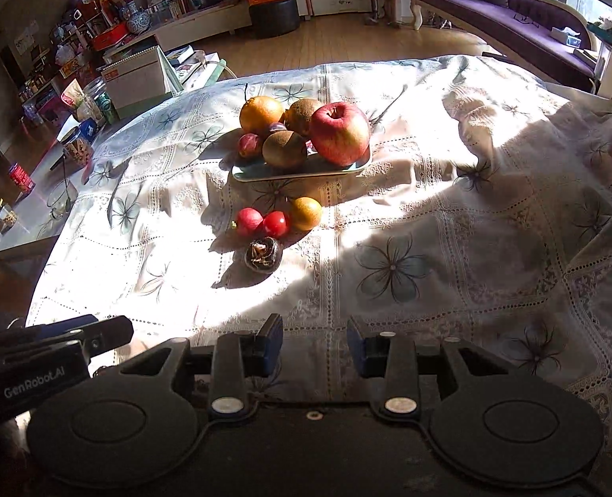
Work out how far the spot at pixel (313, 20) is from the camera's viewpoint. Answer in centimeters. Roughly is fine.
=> 206 cm
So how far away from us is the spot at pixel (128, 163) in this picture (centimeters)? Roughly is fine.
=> 47 cm
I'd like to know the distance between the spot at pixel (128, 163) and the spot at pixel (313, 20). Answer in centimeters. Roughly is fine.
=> 248 cm
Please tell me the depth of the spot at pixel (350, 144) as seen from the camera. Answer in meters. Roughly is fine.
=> 0.32 m
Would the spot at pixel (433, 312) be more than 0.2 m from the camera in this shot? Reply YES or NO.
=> YES
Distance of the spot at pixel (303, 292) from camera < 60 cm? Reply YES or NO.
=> YES
